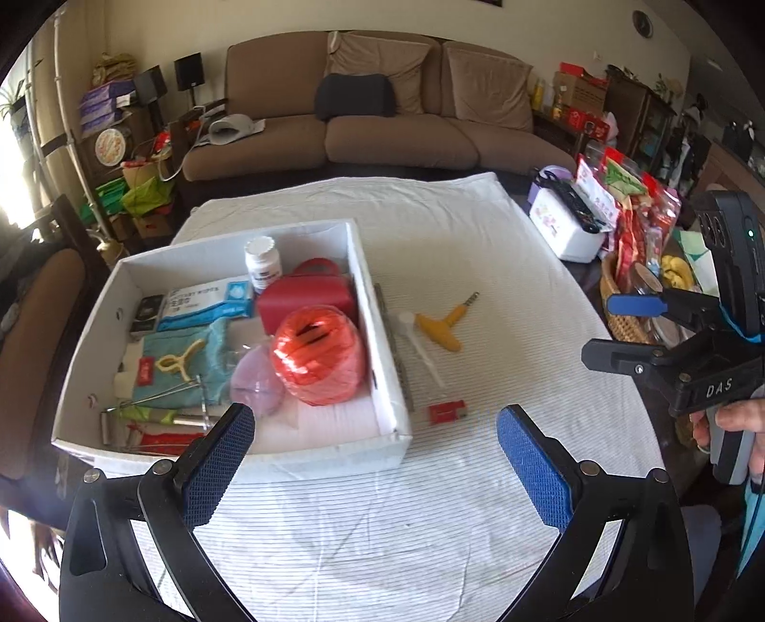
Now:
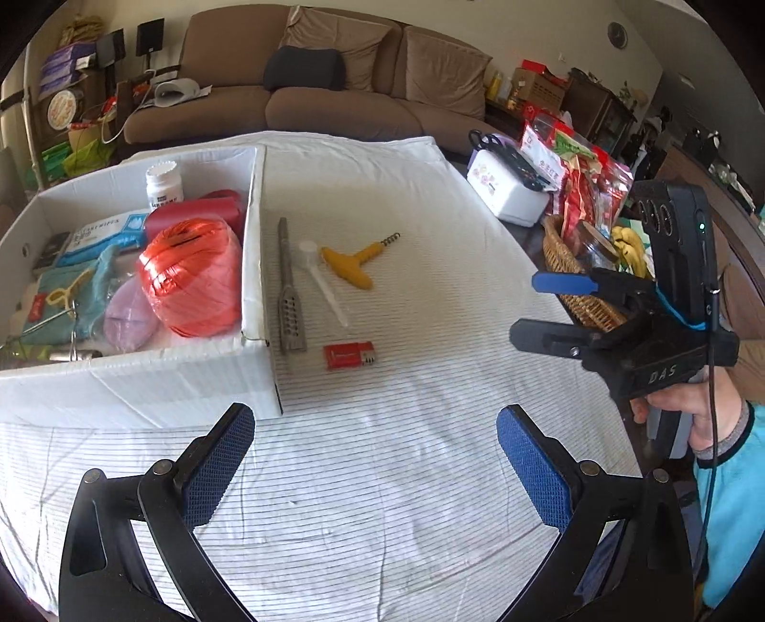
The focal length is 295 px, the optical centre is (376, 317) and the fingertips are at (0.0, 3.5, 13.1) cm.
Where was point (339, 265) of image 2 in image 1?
[432, 331]
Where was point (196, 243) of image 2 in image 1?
[327, 340]
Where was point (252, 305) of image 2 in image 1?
[398, 407]
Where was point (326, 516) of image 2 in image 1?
[429, 533]
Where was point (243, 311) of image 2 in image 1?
[392, 411]
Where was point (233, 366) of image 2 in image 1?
[385, 449]
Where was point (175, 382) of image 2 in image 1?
[340, 461]
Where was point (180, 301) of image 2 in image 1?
[318, 387]
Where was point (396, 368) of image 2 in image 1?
[482, 419]
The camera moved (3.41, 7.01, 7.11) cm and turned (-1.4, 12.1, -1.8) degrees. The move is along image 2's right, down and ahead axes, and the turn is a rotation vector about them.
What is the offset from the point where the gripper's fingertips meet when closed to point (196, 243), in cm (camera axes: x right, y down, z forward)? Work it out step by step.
In image 1: (327, 340)
Lens distortion: too large to triangulate
Depth ≈ 19.2 cm
Right of the camera ≈ -13.8 cm
Down from the camera ≈ -5.7 cm
From the fingertips = (right, down, depth) - fingertips = (-13.8, -5.7, 19.2) - (0.0, 3.5, 13.1) = (-13.8, -9.2, 6.1) cm
Between the fingers? no
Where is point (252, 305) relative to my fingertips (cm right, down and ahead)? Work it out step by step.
In image 1: (398, 407)
Lens distortion: too large to triangulate
Depth ≈ 14.6 cm
Right of the camera ≈ -6.5 cm
Down from the camera ≈ -0.7 cm
From the fingertips = (right, down, depth) - fingertips = (-6.5, -0.7, 14.6) - (0.0, 3.5, 13.1) = (-6.5, -4.2, 1.5) cm
Between the fingers? no
